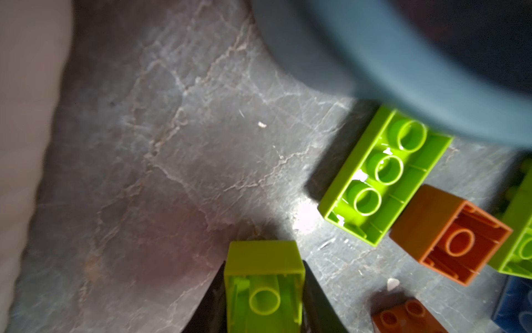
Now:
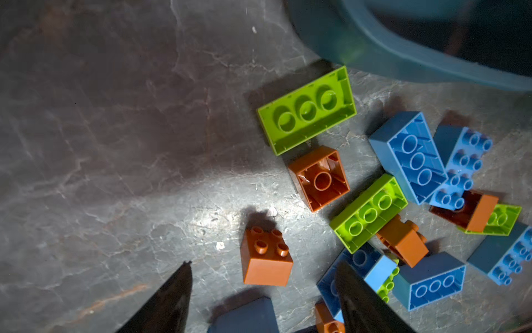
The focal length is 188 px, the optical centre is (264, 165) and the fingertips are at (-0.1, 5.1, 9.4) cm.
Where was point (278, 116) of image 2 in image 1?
[353, 197]
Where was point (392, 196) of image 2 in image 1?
out of view
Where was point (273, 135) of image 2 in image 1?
[357, 223]
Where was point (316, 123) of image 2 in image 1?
[406, 174]
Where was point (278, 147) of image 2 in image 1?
[371, 237]
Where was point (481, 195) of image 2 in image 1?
out of view
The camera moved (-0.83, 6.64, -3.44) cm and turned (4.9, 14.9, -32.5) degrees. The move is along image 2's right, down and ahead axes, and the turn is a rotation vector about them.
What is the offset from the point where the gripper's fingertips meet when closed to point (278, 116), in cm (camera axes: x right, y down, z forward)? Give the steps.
In image 1: (353, 197)
Lens distortion: small
Without the rotation = (353, 197) rotated by (-4.9, -14.9, 32.5) degrees = (269, 239)
Disparity in y = 239 - 116 = 123 px
Pixels from centre = 239 - 165 = 74 px
Depth = (focal length * move down - pixels from centre * move ahead) / disparity = (188 * 6.64 - 74 * (-3.44)) / 123 = (1248.32 - (-254.56)) / 123 = 1502.88 / 123 = 12.2 cm
Right of the camera ≈ 0.9 cm
Down from the camera ≈ -3.0 cm
Offset = (right, down, depth) - fingertips = (0.9, -3.0, 12.2) - (-0.1, 5.1, 9.4) = (1.0, -8.1, 2.8) cm
Is that point where the fingertips would close? no
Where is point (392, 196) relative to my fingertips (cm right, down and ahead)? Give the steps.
In image 1: out of view, so can't triangulate
Estimated depth ≈ 16.6 cm
Right of the camera ≈ 11.4 cm
Down from the camera ≈ 2.5 cm
Offset = (right, down, depth) - fingertips = (11.4, 2.5, 16.6) - (-0.1, 5.1, 9.4) = (11.5, -2.6, 7.2) cm
Is that point where the fingertips would close? no
